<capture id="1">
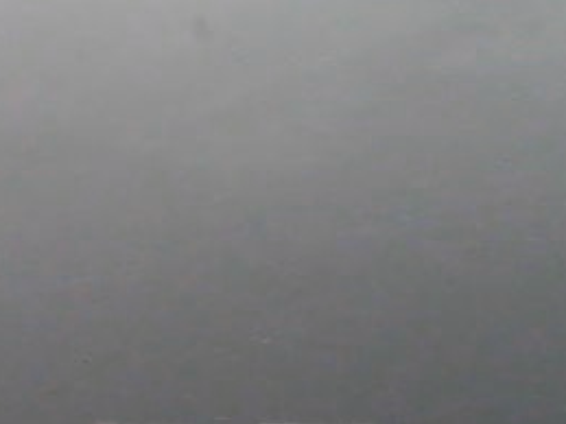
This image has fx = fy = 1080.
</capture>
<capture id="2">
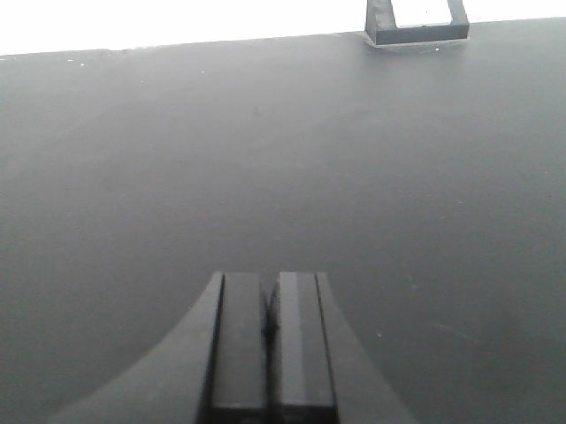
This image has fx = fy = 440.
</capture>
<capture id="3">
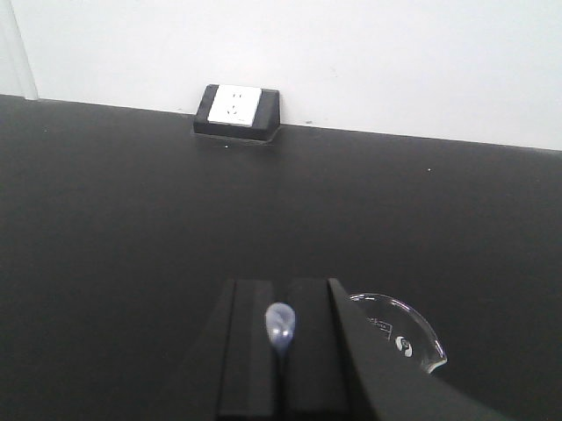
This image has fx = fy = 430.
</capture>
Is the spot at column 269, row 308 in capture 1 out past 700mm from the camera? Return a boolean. false
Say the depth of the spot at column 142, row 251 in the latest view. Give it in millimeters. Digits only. 507
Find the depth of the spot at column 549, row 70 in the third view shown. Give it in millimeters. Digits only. 683
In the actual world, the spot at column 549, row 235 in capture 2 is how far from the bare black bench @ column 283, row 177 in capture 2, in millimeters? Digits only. 228
